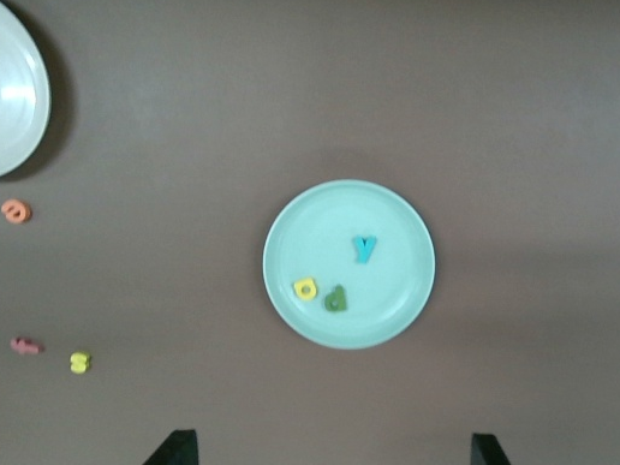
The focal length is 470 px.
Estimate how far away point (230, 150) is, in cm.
52.9
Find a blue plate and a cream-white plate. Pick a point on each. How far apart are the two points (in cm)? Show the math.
Blue plate: at (349, 261), depth ≈ 55.9 cm
Cream-white plate: at (15, 79), depth ≈ 50.2 cm
Difference in the image plane ≈ 41.1 cm
Depth difference = 55.9 - 50.2 = 5.7 cm
Distance = √(difference in the image plane² + depth difference²) = √(41.1² + 5.7²) = 41.5 cm
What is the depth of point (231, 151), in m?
0.529
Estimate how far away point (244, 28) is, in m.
0.500
